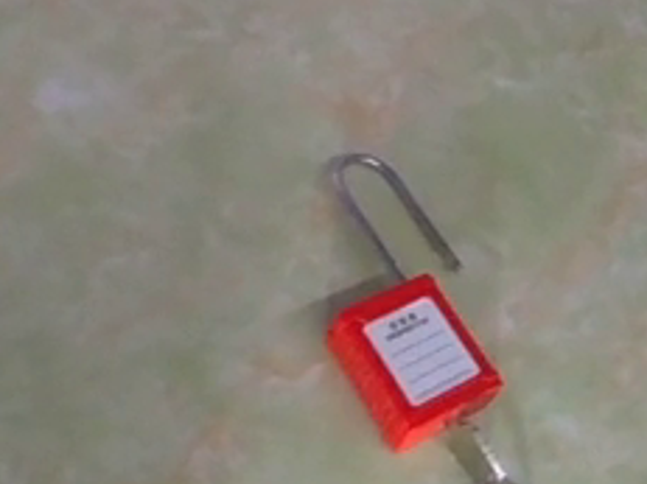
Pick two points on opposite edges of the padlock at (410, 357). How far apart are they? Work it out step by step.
Real size ≈ 4.2 cm
Endpoints: (350, 379), (471, 336)
Apparent size = √((471 − 350)² + (379 − 336)²) = 128 px
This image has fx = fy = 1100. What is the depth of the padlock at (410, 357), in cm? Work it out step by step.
Depth = focal length × real size / apparent size = 1100 × 4.2 / 128 = 36.1 cm
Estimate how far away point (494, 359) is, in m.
0.379
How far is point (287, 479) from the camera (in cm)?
34.0
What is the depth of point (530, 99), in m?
0.455
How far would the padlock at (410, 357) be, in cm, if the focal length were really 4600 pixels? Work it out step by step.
Depth = focal length × real size / apparent size = 4600 × 4.2 / 128 = 150.9 cm
